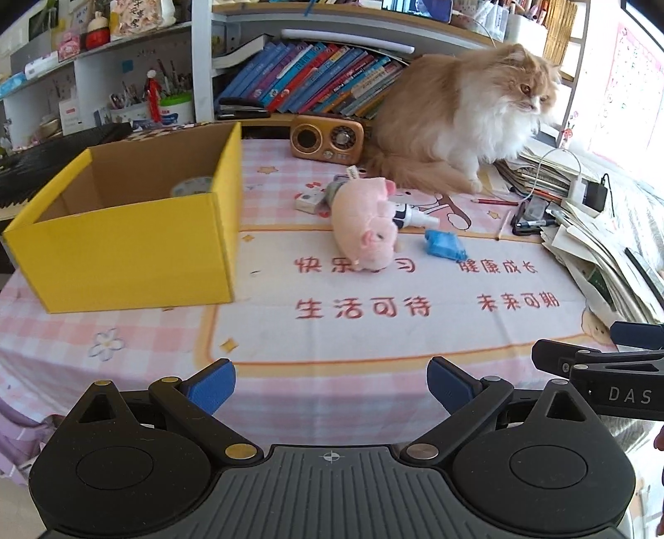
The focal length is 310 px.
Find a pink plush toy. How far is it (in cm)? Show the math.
Pixel: (365, 231)
Edges: (332, 226), (393, 222)
Apparent size = √((393 − 332)² + (226 − 222)²) = 61 px
True size ≈ 6.5 cm
Distance from the camera = focal length × true size / apparent size = 310 × 6.5 / 61 = 33.0 cm
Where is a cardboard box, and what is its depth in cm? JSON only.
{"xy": [104, 238], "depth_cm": 20.2}
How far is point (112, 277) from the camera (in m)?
0.231
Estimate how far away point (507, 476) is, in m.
0.047
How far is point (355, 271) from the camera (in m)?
0.334
